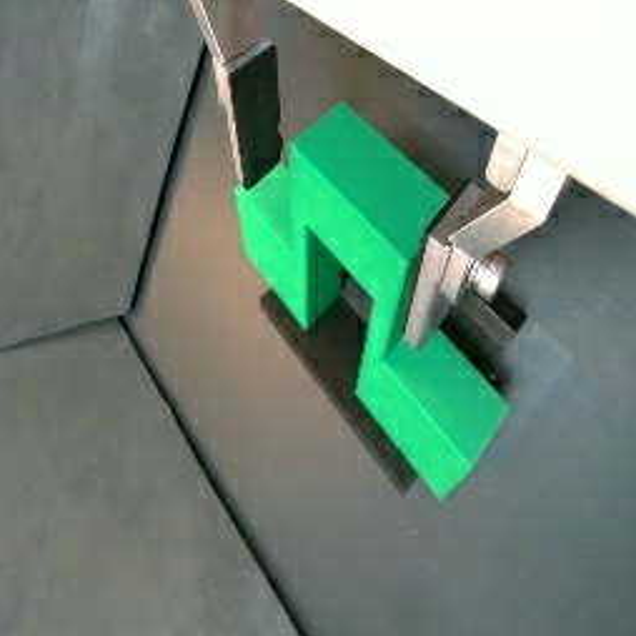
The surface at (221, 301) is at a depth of 314 millimetres.
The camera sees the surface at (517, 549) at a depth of 210 millimetres.
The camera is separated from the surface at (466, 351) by 211 millimetres.
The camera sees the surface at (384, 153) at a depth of 155 millimetres.
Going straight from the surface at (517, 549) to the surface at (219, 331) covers 233 millimetres.
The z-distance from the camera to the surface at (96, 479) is 333 millimetres.
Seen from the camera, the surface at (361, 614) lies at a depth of 267 millimetres.
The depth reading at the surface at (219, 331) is 318 millimetres.
